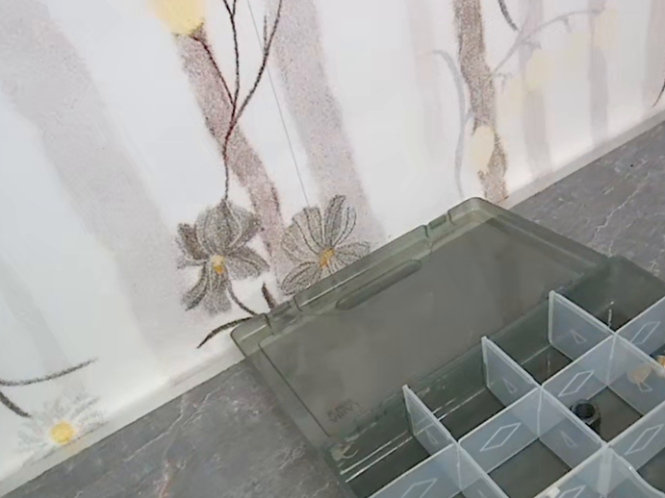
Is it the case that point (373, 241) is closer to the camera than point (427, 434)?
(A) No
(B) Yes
A
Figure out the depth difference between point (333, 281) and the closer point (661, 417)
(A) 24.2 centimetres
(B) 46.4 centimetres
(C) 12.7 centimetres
A
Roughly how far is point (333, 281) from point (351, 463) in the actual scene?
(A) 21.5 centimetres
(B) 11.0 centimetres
A
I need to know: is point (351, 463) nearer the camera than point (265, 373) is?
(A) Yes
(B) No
A
